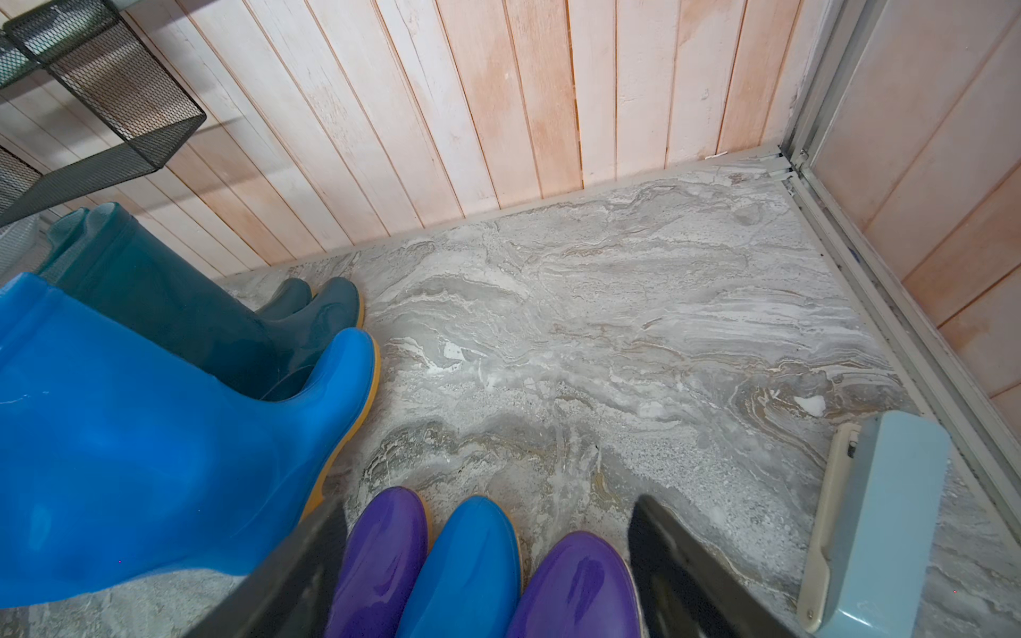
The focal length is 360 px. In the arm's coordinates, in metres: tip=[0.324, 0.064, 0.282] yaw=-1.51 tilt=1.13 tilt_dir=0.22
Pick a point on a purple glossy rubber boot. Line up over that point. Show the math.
Purple glossy rubber boot: at (579, 599)
Where the gripper would land: (587, 570)
Gap right in the picture ≈ -0.007 m
Gap up in the picture ≈ -0.017 m
Picture right, in the arm's axes = (cos(yaw), sin(yaw)) = (cos(-1.51), sin(-1.51)) = (0.061, -0.998)
Picture up, in the arm's axes = (-sin(yaw), cos(yaw)) = (0.998, 0.061)
Move = gap right × picture right + gap up × picture up = -0.007 × (0.061, -0.998) + (-0.017) × (0.998, 0.061) = (-0.017, 0.006) m
New position = tip + move = (0.324, 0.064) + (-0.017, 0.006) = (0.307, 0.070) m
Distance to move = √((-0.017)² + 0.006²) = 0.018 m
Lined up to begin with (within 0.02 m)? 0.018 < 0.02, so yes
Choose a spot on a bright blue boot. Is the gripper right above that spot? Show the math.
Bright blue boot: at (157, 472)
Where the gripper would land: (587, 570)
Gap right in the picture ≈ -0.258 m
Gap up in the picture ≈ 0.044 m
Picture right, in the arm's axes = (cos(yaw), sin(yaw)) = (cos(-1.51), sin(-1.51)) = (0.061, -0.998)
Picture up, in the arm's axes = (-sin(yaw), cos(yaw)) = (0.998, 0.061)
Move = gap right × picture right + gap up × picture up = -0.258 × (0.061, -0.998) + 0.044 × (0.998, 0.061) = (0.028, 0.260) m
New position = tip + move = (0.324, 0.064) + (0.028, 0.260) = (0.352, 0.324) m
Distance to move = √(0.028² + 0.260²) = 0.262 m
Lined up (within 0.02 m)? 0.262 ≥ 0.02, so no
